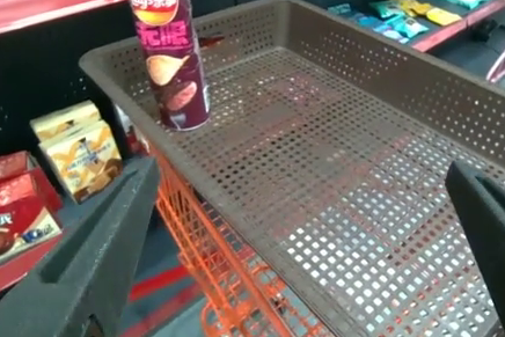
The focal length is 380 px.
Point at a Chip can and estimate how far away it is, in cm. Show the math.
Pixel: (169, 53)
Endpoints: (144, 53), (199, 45)
Size in the image = sqrt((199 - 144)^2 + (53 - 45)^2) = 56 px
Physical size: about 5.9 cm
Distance = focal length * physical size / size in the image = 380 * 5.9 / 56 = 40.0 cm
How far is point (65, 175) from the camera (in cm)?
70.9
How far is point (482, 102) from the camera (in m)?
0.437
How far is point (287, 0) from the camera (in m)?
0.595
